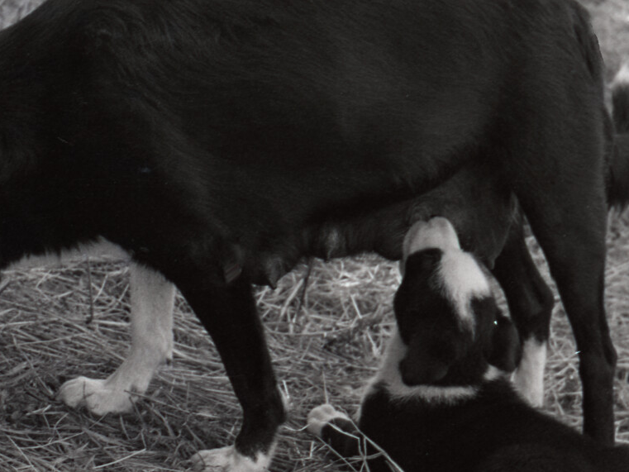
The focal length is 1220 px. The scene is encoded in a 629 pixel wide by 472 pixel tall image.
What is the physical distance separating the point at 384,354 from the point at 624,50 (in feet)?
10.1

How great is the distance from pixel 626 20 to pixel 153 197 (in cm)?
415

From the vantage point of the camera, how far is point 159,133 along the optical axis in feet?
9.63

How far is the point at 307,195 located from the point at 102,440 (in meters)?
0.89

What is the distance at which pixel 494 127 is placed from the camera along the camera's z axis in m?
3.29

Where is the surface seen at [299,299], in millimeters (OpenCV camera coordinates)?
(-53, 220, 4264)

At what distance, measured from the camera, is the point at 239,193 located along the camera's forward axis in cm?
309

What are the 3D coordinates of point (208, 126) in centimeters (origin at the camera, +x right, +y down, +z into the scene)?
(-26, -27, 302)

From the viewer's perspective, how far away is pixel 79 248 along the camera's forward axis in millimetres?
3131

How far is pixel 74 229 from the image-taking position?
10.0 ft

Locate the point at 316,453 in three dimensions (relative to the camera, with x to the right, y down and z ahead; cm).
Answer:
(0, 61, 347)

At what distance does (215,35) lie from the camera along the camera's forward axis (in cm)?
306

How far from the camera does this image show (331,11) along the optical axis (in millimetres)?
3170

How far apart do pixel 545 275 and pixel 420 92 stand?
4.89 ft

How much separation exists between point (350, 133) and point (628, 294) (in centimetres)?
181

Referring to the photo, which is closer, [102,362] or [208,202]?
[208,202]

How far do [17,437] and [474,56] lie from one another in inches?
62.8

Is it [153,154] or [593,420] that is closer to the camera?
[153,154]

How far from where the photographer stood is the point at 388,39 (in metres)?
3.19

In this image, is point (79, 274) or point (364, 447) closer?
point (364, 447)

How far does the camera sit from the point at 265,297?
4.25 metres
